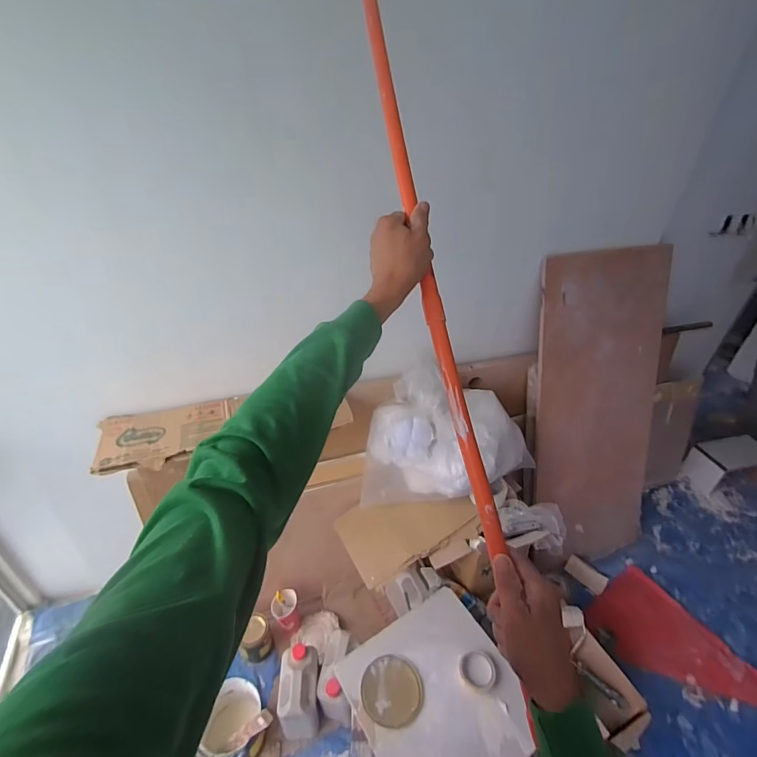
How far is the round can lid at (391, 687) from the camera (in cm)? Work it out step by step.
Opposite edges: (391, 654), (391, 729)
True size: about 19.3 cm
Size in pixels = 729 - 654 = 75 px
Focal length: about 420 px
Distance = focal length * true size / size in pixels = 420 * 19.3 / 75 = 108.1 cm
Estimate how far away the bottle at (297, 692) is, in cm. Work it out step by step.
Opposite edges: (297, 643), (299, 741)
True size: about 29.2 cm
Size in pixels = sqrt((299 - 297)^2 + (741 - 643)^2) = 98 px
Distance = focal length * true size / size in pixels = 420 * 29.2 / 98 = 125.1 cm
